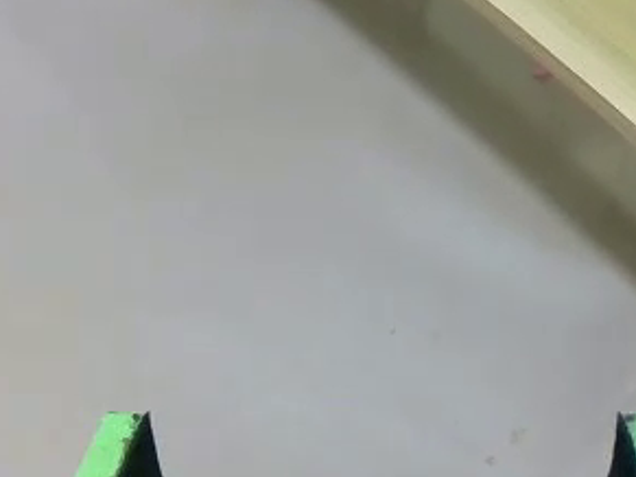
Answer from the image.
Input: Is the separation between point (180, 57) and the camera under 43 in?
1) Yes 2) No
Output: 1
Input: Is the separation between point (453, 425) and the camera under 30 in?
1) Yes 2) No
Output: 1
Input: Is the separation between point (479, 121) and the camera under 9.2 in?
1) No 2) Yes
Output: 1
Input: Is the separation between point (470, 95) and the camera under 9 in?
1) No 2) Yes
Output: 1
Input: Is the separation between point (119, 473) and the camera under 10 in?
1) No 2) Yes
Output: 2
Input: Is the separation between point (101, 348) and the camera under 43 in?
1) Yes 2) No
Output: 1
